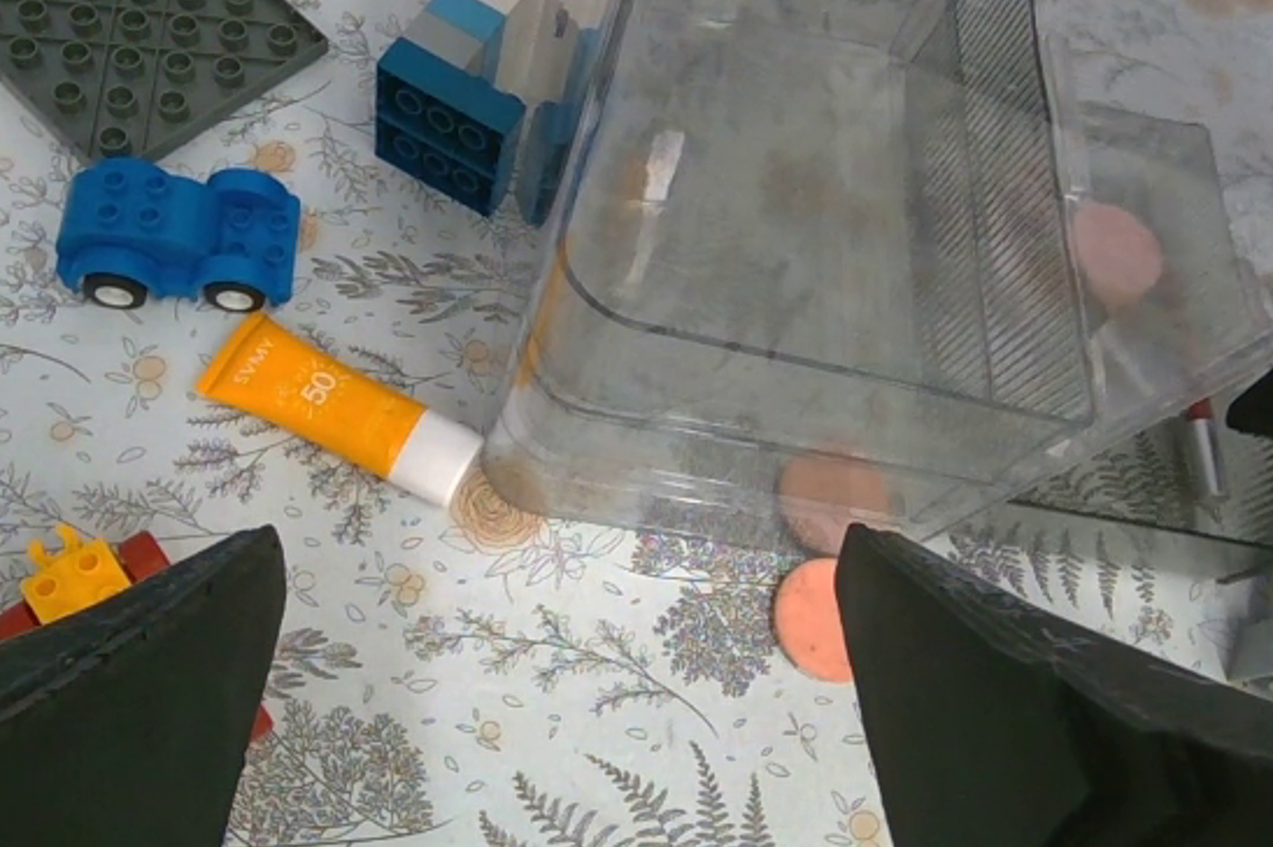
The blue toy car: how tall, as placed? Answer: 42 mm
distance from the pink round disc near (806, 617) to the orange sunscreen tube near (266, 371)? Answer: 248 mm
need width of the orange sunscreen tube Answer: 32 mm
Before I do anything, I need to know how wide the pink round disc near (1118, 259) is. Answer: 17 mm
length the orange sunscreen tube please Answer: 111 mm
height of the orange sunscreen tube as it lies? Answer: 24 mm
